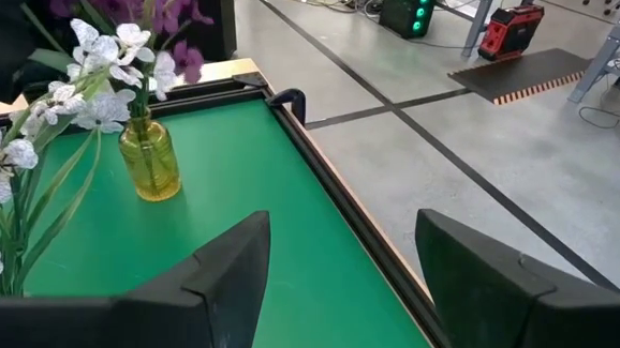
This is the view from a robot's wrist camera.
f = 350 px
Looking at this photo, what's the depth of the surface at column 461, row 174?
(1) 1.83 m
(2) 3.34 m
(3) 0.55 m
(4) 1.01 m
1
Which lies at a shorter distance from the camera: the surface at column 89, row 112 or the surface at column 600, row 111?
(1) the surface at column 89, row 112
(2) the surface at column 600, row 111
1
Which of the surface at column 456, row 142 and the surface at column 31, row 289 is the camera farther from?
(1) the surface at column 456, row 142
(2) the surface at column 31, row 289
1
